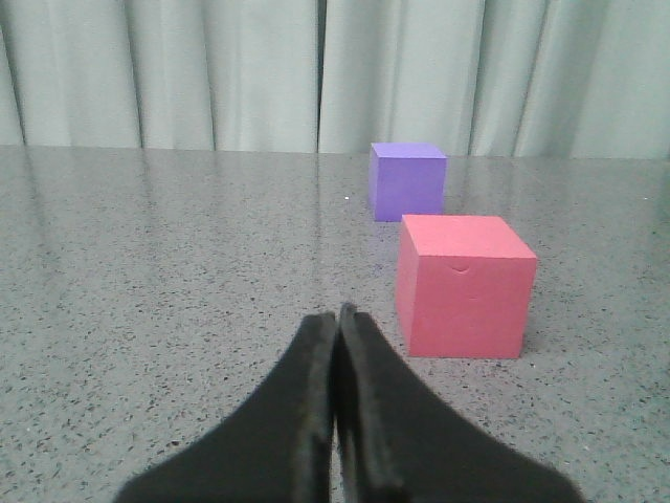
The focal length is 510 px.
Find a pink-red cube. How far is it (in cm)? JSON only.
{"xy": [466, 267], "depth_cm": 25.3}
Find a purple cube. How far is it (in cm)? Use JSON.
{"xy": [408, 172], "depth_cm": 44.8}
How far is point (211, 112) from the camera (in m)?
0.70
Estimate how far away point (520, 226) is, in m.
0.46
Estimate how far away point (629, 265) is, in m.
0.39
